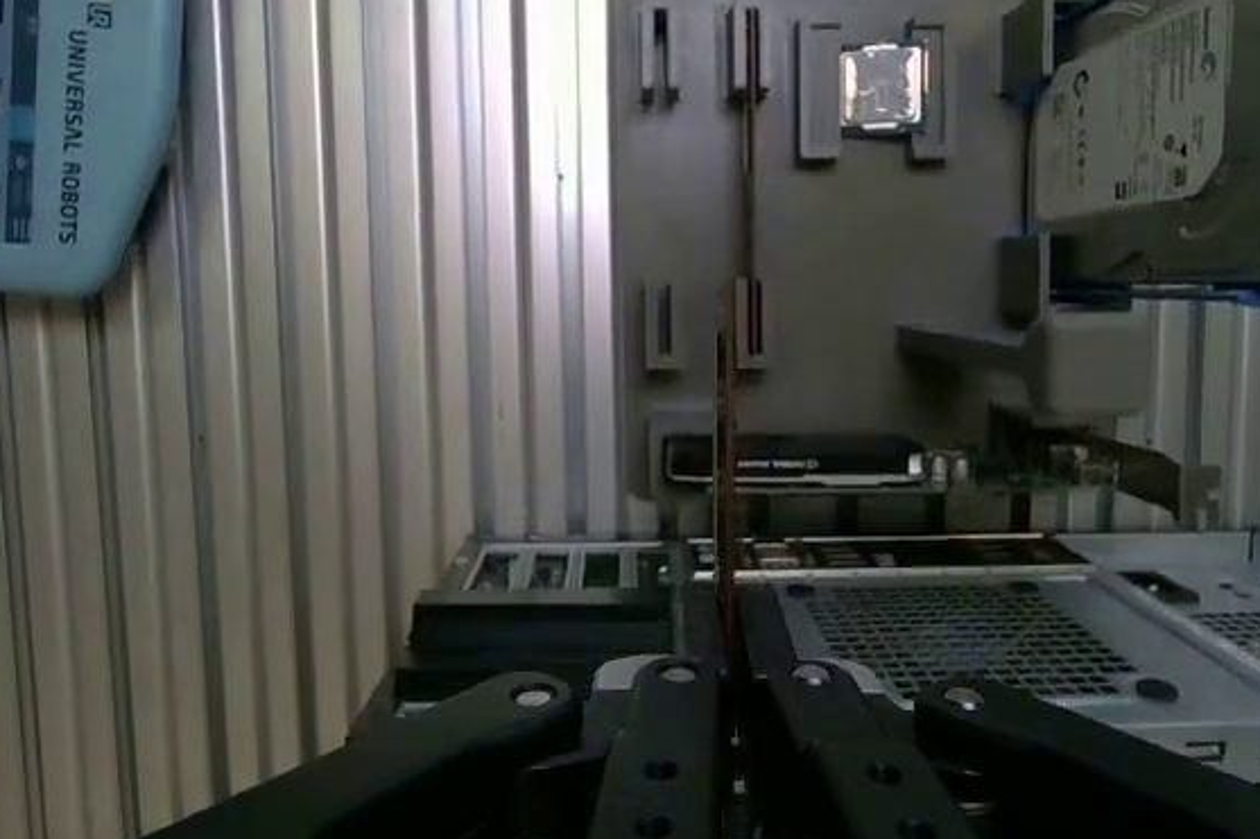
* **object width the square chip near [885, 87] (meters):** 0.033
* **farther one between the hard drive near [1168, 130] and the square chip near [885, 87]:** square chip
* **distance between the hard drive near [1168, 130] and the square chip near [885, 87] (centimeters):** 11.4
